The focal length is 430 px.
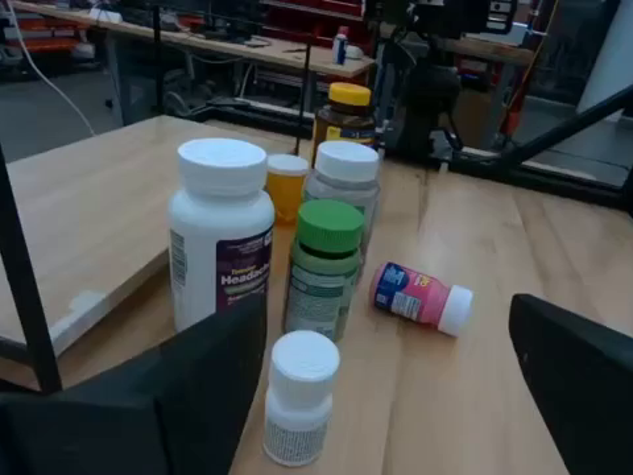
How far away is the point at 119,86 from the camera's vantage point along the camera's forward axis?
291.6 centimetres

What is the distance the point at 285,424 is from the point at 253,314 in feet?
0.445

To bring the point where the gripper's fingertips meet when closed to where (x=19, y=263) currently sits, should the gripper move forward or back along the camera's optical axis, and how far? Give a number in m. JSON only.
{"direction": "forward", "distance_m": 0.086}

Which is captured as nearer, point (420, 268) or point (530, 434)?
point (530, 434)

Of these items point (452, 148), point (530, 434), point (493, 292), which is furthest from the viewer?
point (452, 148)

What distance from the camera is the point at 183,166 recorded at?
0.241m

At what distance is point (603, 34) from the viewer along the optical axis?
4.169 metres

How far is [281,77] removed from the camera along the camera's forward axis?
3.737 meters

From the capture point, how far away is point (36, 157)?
41.7cm

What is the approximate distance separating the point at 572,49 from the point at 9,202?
5419mm

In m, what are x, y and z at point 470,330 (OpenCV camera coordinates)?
(0.127, 0.077, 0.340)

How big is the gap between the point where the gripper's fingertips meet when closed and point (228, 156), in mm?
171

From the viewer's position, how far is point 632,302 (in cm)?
40.6

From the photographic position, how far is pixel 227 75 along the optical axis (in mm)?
3639

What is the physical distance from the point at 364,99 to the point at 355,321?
0.260 meters

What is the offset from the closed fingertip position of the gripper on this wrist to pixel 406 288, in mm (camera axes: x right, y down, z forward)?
(50, 19, 219)

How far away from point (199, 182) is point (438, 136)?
0.567 metres

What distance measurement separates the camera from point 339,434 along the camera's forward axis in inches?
9.62

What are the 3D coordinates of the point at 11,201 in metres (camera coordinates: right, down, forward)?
(-0.123, -0.015, 0.184)

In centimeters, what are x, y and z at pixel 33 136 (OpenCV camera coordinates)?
(-175.1, -62.7, 282.2)

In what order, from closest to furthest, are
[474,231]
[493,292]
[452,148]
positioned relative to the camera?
[493,292] < [474,231] < [452,148]

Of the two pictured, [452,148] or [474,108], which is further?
[474,108]

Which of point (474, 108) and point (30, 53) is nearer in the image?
point (474, 108)

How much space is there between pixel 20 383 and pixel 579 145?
4407mm

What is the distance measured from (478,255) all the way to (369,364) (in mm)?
224

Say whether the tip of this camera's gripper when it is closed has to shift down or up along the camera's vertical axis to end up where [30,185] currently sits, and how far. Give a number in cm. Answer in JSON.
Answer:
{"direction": "up", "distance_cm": 6.2}

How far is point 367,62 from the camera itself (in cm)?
237.0
